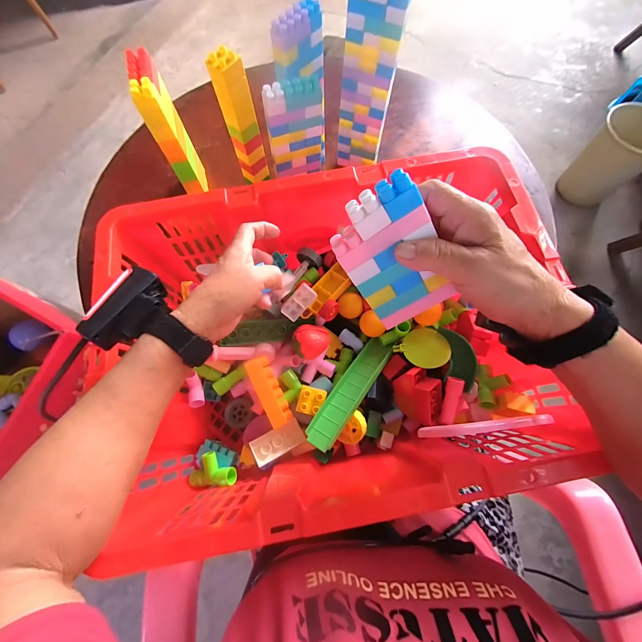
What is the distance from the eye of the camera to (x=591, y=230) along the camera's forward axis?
3.416 ft

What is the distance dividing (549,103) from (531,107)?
65 millimetres

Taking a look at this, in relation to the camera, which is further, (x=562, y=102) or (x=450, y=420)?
(x=562, y=102)

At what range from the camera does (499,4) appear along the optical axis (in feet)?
4.87

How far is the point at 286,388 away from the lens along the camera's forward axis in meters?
0.38

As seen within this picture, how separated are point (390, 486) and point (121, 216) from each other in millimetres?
440

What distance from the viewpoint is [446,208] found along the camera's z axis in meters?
0.21

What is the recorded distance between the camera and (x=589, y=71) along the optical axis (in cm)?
126.8

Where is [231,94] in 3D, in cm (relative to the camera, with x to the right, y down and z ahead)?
(-11.1, -28.2, 36.9)

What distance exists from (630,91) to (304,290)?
1464 mm

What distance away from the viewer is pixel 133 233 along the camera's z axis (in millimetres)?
347

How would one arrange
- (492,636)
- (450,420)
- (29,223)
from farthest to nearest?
(29,223) → (450,420) → (492,636)

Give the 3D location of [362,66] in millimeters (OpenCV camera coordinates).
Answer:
(56, -343, 398)

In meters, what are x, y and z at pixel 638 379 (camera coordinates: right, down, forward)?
(0.209, 0.038, 0.194)

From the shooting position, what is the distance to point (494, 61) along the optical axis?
1431 millimetres

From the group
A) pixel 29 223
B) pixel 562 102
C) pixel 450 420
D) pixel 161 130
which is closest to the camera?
pixel 450 420

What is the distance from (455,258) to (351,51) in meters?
0.37

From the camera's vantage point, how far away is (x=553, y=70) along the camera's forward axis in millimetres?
1281

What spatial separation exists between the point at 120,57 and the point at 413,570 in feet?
6.87

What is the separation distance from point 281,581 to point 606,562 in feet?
1.17

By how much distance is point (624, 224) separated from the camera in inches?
40.98

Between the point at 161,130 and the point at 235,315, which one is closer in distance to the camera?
the point at 235,315
